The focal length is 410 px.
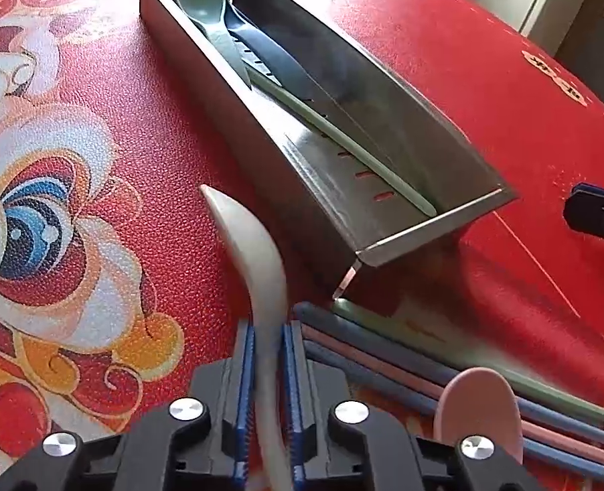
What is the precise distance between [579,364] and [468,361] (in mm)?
81

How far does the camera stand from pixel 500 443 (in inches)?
4.85

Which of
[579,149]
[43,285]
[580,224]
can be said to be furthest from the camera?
[579,149]

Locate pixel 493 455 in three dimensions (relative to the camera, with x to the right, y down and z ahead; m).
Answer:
(0.038, 0.041, 0.067)

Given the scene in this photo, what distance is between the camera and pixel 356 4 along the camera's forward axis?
379 mm

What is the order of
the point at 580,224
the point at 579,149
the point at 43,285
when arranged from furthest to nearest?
1. the point at 579,149
2. the point at 580,224
3. the point at 43,285

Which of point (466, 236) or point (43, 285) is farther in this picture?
point (466, 236)

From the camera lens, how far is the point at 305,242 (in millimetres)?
163

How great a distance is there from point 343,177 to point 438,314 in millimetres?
82

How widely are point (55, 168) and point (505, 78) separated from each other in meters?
0.41

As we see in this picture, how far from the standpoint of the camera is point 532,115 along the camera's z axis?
1.076 ft

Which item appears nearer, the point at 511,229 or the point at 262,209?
the point at 262,209

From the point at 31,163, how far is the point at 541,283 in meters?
0.27

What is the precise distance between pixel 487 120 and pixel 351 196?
169 mm

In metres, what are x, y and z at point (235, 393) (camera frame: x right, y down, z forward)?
(-0.015, 0.034, 0.089)

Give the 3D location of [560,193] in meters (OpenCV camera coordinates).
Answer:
(0.192, -0.036, 0.261)

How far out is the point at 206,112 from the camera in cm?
20.9

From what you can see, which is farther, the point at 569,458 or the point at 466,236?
the point at 466,236

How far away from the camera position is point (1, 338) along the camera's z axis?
11.5 centimetres

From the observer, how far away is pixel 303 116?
22.6 centimetres

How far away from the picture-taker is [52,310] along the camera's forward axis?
0.419 feet

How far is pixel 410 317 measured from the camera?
0.17m

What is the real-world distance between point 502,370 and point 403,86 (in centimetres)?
14.8
